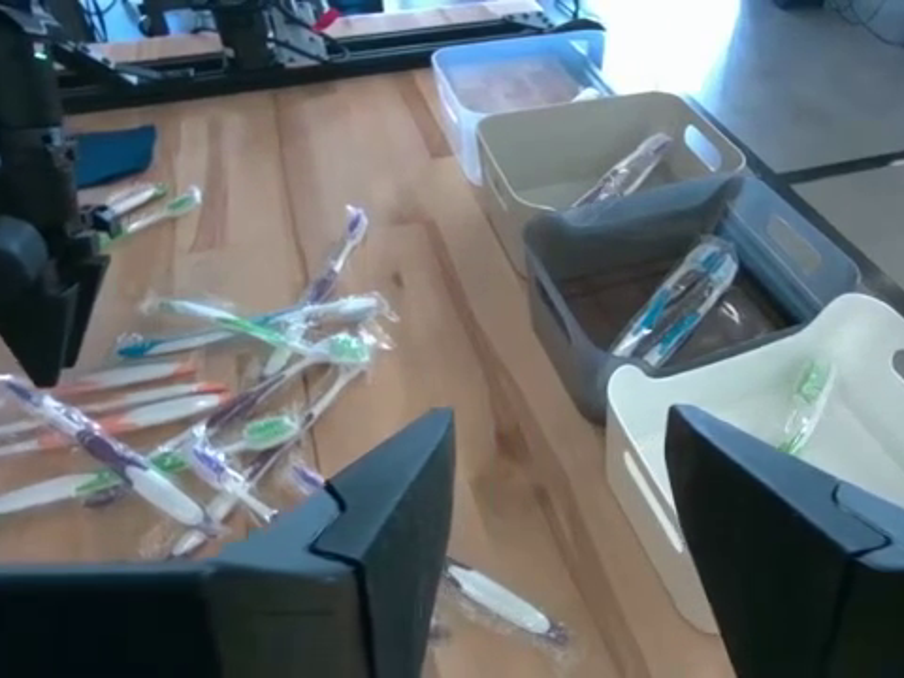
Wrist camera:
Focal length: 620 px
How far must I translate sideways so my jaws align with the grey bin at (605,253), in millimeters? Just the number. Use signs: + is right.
+58

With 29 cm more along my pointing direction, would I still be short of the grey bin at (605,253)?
Yes

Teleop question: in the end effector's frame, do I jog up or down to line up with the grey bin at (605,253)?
down

